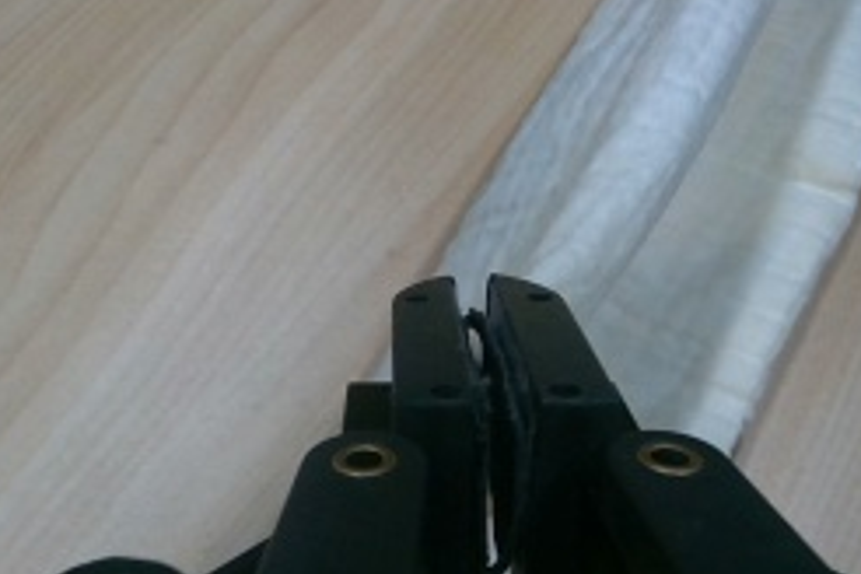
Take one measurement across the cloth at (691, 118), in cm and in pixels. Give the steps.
Physical size ≈ 8.8 cm
Edge pixels: (569, 58), (854, 200)
Apparent size = √((854 − 569)² + (200 − 58)²) = 318 px
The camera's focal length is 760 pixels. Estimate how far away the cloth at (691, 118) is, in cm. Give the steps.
Depth = focal length × physical size / apparent size = 760 × 8.8 / 318 = 21.0 cm
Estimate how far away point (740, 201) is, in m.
0.202
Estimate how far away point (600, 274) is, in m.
0.189
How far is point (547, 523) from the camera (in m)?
0.082
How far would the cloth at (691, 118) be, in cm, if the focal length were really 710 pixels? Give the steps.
Depth = focal length × physical size / apparent size = 710 × 8.8 / 318 = 19.6 cm
